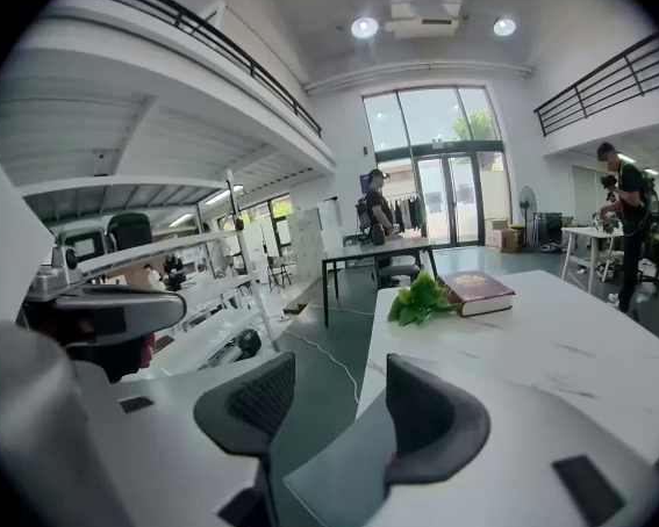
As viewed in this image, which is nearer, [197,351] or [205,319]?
[197,351]

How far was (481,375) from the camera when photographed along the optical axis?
0.20m

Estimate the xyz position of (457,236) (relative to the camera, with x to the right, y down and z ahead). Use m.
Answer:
(3.201, -0.707, 3.773)

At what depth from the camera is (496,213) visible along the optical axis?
3213 mm

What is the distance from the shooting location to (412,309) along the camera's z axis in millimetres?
434

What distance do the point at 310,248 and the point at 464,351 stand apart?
417.3 centimetres

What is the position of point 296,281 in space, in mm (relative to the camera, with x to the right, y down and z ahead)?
(-861, 475, 4602)

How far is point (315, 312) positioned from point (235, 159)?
9.972ft

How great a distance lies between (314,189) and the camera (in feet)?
14.10

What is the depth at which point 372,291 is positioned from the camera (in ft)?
8.31

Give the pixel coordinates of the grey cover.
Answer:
(353, 461)

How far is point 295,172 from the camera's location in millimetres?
4156

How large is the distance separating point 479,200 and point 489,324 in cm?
478.8

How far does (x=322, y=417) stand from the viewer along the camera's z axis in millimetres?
840

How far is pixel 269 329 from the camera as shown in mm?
1761

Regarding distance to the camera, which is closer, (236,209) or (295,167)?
(236,209)

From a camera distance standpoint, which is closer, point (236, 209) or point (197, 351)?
point (197, 351)

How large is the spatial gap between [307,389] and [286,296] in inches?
107.38
